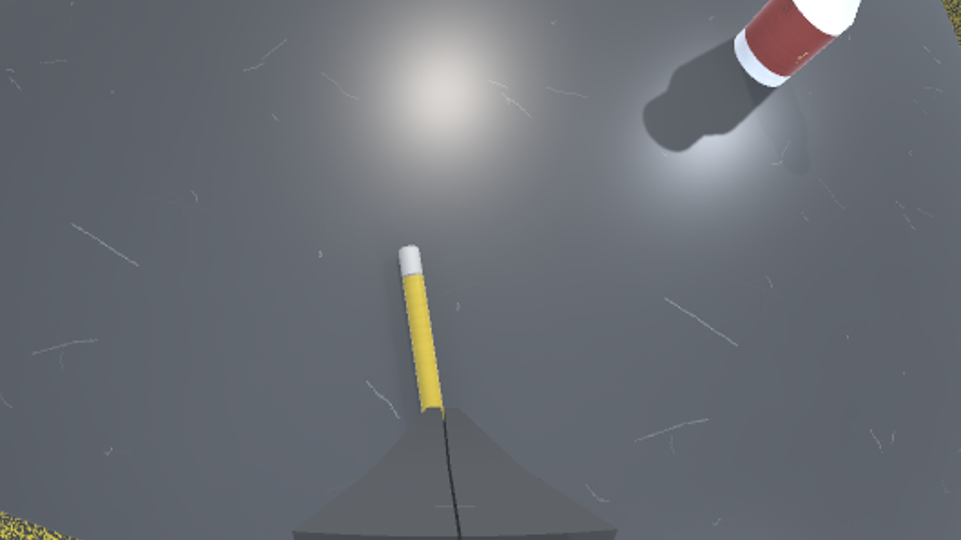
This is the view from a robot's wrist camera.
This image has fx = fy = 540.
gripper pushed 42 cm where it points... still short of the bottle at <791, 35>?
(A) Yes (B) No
B
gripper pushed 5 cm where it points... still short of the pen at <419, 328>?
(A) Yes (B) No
A
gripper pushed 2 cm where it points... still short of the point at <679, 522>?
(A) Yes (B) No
A
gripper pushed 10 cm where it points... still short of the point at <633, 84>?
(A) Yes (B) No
A
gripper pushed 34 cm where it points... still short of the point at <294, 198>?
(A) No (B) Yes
A
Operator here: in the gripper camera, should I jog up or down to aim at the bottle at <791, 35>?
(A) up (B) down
A
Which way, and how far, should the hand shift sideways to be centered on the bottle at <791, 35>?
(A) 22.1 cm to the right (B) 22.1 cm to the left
A
